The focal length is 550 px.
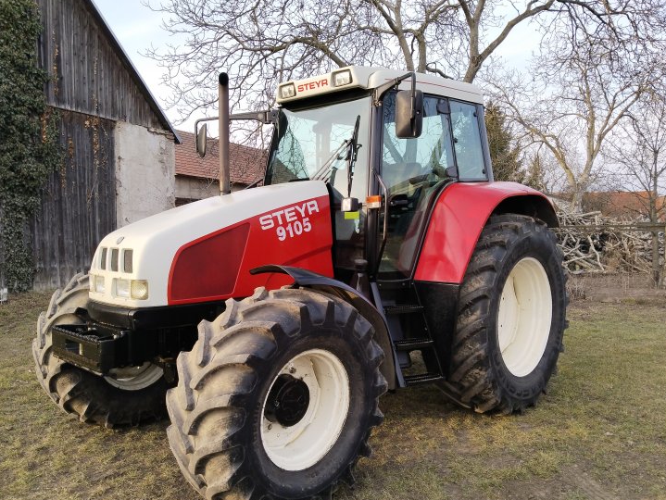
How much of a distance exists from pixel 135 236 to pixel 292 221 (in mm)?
933

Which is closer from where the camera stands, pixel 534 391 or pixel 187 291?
pixel 187 291

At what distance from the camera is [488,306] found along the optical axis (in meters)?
3.66

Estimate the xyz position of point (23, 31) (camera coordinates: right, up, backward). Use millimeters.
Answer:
(-5839, 4115, -10440)

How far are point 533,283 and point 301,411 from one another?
2495mm

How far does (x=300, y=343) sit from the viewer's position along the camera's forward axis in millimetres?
2616

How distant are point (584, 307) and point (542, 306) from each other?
5.13m

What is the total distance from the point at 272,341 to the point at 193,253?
2.68 feet

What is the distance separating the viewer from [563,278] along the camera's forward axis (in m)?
4.44

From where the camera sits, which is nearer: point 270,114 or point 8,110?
point 270,114

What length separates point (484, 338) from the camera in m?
3.64

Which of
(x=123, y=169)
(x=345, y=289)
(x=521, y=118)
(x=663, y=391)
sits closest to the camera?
(x=345, y=289)

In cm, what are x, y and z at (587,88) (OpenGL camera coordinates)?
(633, 402, -1396)

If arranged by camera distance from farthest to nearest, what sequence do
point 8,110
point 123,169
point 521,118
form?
point 521,118 → point 123,169 → point 8,110

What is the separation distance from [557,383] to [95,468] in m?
3.65

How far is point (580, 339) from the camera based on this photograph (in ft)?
21.6

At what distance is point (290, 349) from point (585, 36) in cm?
1412

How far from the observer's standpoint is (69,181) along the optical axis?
1136cm

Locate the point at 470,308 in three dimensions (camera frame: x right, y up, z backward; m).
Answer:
(0.90, -0.39, -3.67)

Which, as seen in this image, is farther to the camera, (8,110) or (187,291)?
(8,110)

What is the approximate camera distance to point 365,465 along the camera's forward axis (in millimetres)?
3159

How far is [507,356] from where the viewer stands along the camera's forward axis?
433 centimetres

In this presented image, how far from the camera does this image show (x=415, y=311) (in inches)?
149
